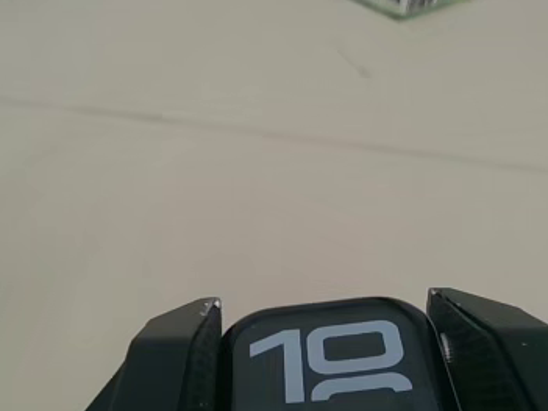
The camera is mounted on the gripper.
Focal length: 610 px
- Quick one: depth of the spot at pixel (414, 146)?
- 28 cm
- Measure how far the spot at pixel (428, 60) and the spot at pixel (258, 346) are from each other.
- 29 cm
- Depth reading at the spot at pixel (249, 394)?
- 8 cm
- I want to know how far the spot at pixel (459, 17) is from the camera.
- 40 cm
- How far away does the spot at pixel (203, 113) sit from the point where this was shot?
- 30 cm
